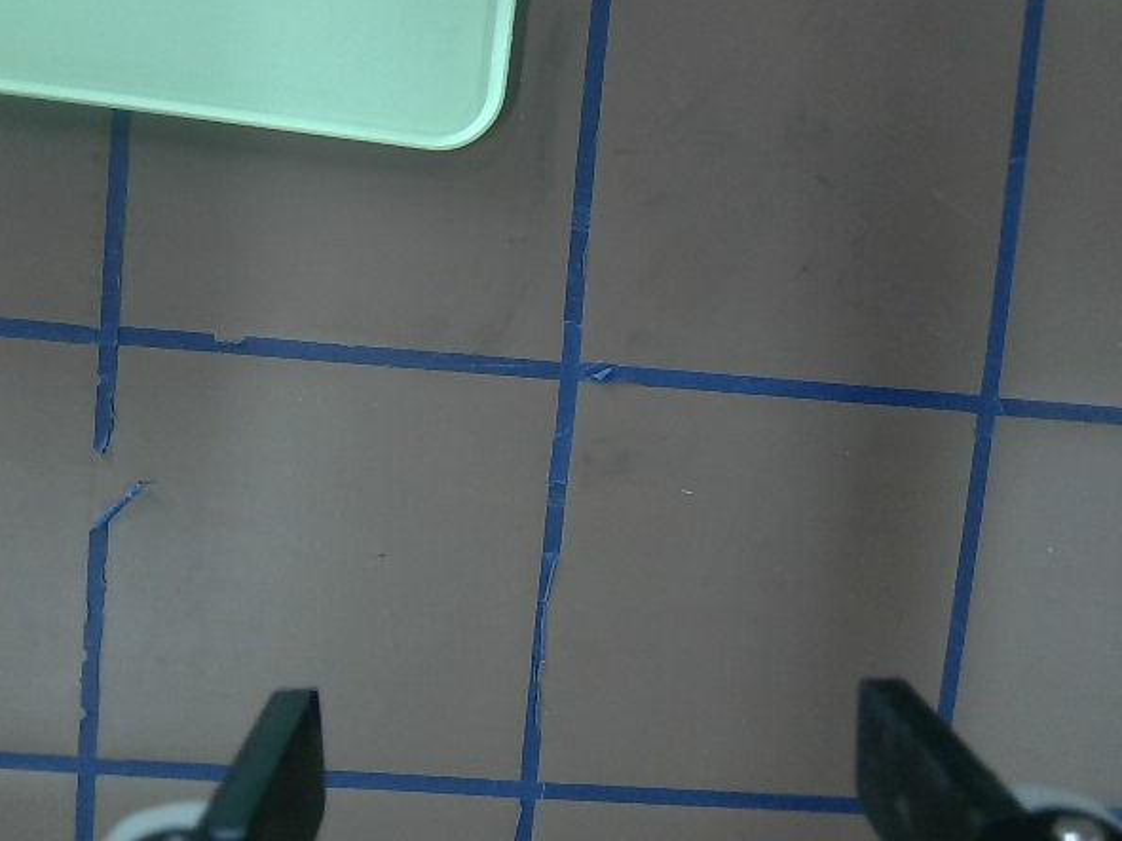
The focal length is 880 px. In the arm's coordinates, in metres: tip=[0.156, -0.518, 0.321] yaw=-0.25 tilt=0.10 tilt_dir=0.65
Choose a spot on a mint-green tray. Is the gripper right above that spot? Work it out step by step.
Mint-green tray: at (369, 35)
Where the gripper would land: (509, 481)
Error right in the picture ≈ -0.067 m
Error up in the picture ≈ 0.234 m
Picture right, in the arm's axes = (cos(yaw), sin(yaw)) = (cos(-0.25), sin(-0.25)) = (0.969, -0.247)
Picture up, in the arm's axes = (-sin(yaw), cos(yaw)) = (0.247, 0.969)
Move = error right · picture right + error up · picture up = -0.067 · (0.969, -0.247) + 0.234 · (0.247, 0.969) = (-0.007, 0.243) m
Target = tip + move = (0.156, -0.518) + (-0.007, 0.243) = (0.149, -0.275) m
Distance to move = √((-0.007)² + 0.243²) = 0.243 m
Lined up (within 0.02 m)? 0.243 ≥ 0.02, so no
